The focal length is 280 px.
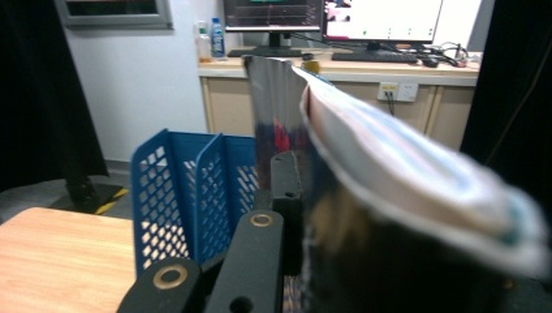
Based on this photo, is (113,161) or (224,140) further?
(113,161)

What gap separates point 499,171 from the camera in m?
1.114

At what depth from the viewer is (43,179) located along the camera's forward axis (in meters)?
1.608

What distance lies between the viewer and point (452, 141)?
55.60 inches

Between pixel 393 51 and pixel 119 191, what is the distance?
1.853 meters

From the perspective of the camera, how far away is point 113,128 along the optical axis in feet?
5.844

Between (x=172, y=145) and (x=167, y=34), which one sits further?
(x=167, y=34)

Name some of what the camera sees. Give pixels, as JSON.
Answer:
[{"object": "holder", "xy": [189, 189]}, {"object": "magazine", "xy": [391, 196]}]

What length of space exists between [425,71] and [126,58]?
1.535 meters

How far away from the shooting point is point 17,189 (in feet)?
5.690

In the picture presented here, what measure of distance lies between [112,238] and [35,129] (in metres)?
1.344

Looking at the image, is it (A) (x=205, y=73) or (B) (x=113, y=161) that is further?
(B) (x=113, y=161)

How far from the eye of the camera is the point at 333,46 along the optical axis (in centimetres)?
174.9

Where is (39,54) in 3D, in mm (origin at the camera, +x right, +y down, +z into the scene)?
(-1103, -478, 1316)

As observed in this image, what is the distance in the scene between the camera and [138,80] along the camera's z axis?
1.588 meters

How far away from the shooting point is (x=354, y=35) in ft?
5.275

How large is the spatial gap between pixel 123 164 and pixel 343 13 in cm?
168.7

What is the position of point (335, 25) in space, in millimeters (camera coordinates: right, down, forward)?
(343, -745, 1606)
